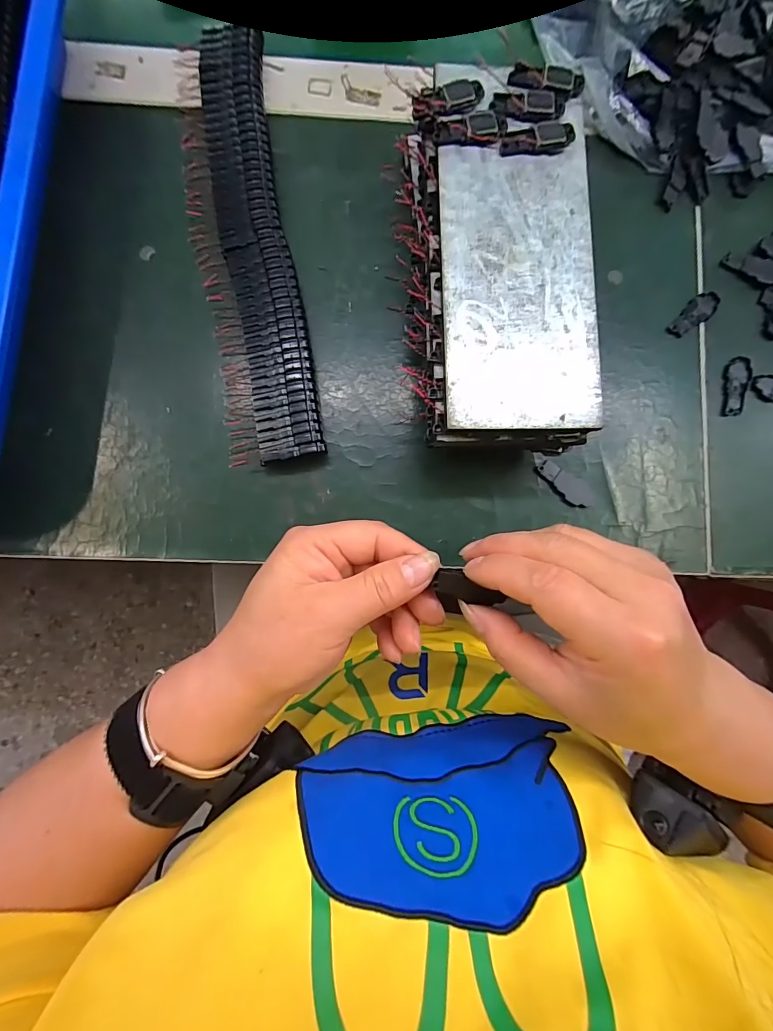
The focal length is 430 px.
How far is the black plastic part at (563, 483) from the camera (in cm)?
27.0
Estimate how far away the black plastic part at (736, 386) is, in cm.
28.2
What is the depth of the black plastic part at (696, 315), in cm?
28.4
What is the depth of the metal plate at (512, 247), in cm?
22.2
